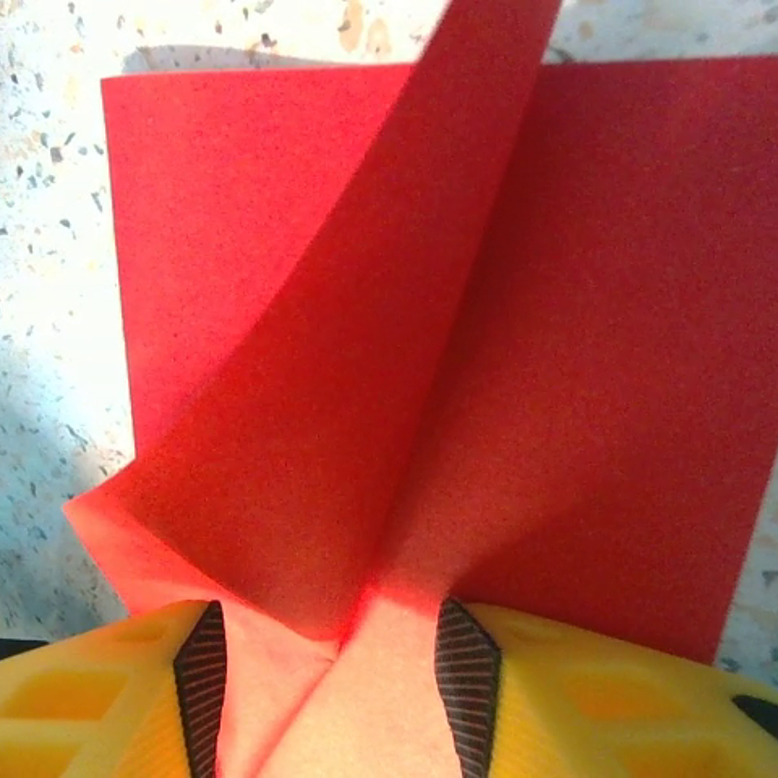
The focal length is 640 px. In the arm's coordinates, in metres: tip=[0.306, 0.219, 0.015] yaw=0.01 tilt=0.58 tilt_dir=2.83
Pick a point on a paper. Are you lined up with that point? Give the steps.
Paper: at (342, 407)
Spot straight below the gripper: (352, 615)
Error right in the picture ~ 0.001 m
Error up in the picture ~ 0.035 m
Picture right, in the arm's axes = (cos(yaw), sin(yaw)) = (cos(0.01), sin(0.01)) = (1.000, 0.010)
Picture up, in the arm's axes = (-sin(yaw), cos(yaw)) = (-0.010, 1.000)
Move = error right * picture right + error up * picture up = 0.001 * (1.000, 0.010) + 0.035 * (-0.010, 1.000) = (0.001, 0.035) m
New position = tip + move = (0.306, 0.219) + (0.001, 0.035) = (0.307, 0.254) m
Length of the move = sqrt(0.001**2 + 0.035**2) = 0.035 m
Lined up (within 0.02 m)? 0.035 >= 0.02, so no
